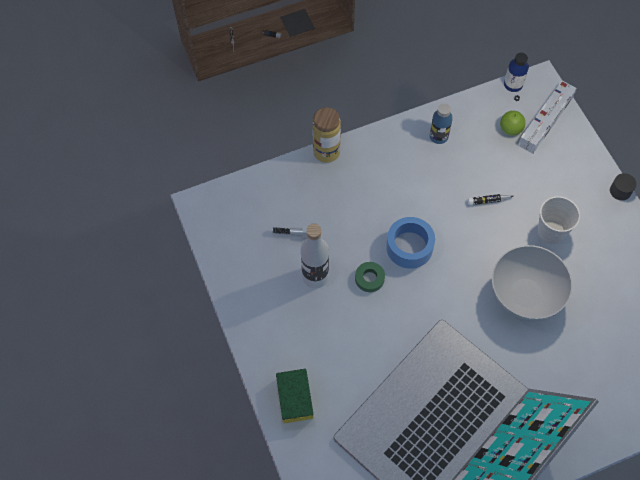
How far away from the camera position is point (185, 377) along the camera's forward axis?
9.410ft

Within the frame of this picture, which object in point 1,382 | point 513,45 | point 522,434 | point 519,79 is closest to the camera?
point 522,434

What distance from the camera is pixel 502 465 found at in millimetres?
1757

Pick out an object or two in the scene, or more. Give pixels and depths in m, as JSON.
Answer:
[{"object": "bottle", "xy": [314, 258], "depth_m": 1.909}]

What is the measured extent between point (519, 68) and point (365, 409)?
90.4 cm

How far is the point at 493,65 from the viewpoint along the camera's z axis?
3.386m

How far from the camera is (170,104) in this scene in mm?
3323

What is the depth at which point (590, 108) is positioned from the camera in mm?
3298

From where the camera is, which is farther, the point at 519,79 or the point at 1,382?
the point at 1,382

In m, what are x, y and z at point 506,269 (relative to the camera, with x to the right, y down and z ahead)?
(0.415, 0.066, 2.032)

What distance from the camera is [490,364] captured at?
1947 millimetres

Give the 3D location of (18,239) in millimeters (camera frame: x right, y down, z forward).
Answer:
(-1019, -2, 3087)

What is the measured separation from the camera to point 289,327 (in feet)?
6.567

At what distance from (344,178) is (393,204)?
0.134m

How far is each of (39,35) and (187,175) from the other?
0.862 metres

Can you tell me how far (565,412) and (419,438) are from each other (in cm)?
30.4

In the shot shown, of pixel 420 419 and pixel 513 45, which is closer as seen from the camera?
pixel 420 419

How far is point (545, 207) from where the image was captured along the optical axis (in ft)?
6.731
